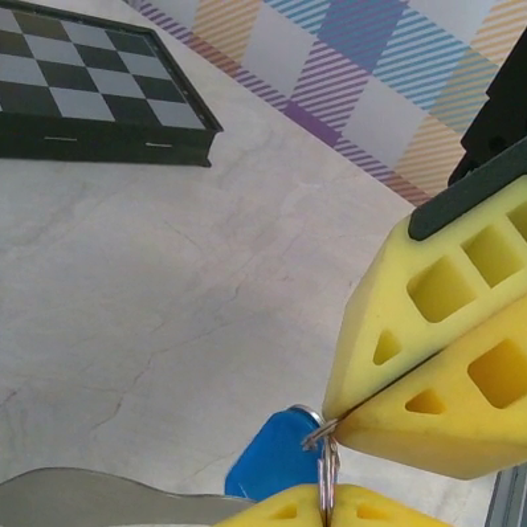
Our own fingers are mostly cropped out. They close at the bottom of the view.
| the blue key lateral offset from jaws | 0.8 centimeters left. |
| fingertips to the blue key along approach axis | 2.3 centimeters. |
